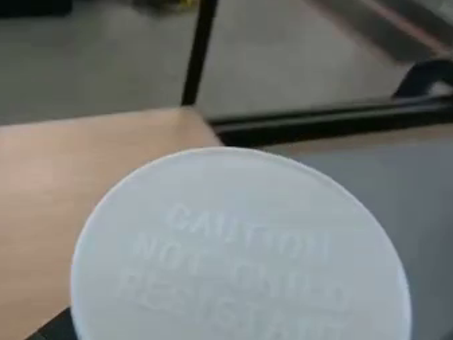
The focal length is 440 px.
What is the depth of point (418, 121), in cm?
39.7
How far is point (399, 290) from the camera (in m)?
0.07
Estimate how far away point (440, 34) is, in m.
2.68
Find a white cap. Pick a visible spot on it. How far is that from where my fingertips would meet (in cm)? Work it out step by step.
Where the fingertips would meet: at (204, 296), depth ~ 11.0 cm
White cap: at (241, 304), depth ~ 6.4 cm
Forward = object depth - fingertip depth = 6.4 - 11.0 = -4.6 cm
Right of the fingertips ~ 0.1 cm
Down from the fingertips ~ -0.7 cm
Distance = sqrt(forward**2 + right**2 + down**2) = sqrt((-4.6)**2 + 0.1**2 + (-0.7)**2) = 4.7 cm
